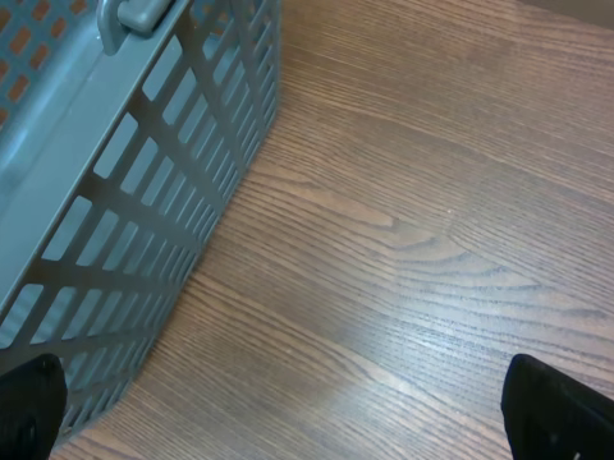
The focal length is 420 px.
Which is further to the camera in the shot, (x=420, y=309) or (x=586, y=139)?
(x=586, y=139)

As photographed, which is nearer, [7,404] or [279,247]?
[7,404]

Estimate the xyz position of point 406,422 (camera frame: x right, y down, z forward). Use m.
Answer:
(0.081, 0.159, 0.347)

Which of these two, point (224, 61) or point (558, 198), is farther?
point (558, 198)

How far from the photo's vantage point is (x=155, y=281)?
26.8 centimetres

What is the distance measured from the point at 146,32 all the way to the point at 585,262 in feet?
1.263

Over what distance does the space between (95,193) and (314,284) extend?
243 millimetres

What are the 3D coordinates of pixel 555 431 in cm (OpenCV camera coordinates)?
(4.4, 3.6, 7.6)

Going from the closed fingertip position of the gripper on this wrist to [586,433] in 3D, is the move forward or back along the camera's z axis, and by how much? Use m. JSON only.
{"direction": "back", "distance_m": 0.026}

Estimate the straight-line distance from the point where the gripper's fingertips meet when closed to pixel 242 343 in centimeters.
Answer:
28.4

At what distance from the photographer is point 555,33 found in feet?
1.365

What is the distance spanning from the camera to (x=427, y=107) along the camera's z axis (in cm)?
40.6

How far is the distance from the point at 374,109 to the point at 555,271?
21.6 cm

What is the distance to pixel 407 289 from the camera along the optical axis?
370 mm

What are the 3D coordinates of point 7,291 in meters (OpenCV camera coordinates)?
(-0.087, 0.018, 0.113)

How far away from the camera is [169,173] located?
0.211m

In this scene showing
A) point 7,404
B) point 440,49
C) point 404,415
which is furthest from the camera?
point 440,49

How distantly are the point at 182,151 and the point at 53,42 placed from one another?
281mm

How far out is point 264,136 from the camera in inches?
14.73

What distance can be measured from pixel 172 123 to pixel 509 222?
1.008ft

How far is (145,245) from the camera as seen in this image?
225 mm

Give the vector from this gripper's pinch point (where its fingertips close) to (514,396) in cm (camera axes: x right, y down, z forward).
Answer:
(4.8, -0.1, -1.1)

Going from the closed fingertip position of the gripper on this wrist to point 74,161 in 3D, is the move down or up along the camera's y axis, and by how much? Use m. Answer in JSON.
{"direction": "up", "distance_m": 0.055}

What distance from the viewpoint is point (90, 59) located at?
15.64 inches

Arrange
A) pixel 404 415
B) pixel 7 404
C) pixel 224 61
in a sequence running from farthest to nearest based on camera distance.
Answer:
pixel 404 415, pixel 224 61, pixel 7 404

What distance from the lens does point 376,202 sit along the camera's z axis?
0.388m

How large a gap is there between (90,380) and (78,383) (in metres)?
0.013
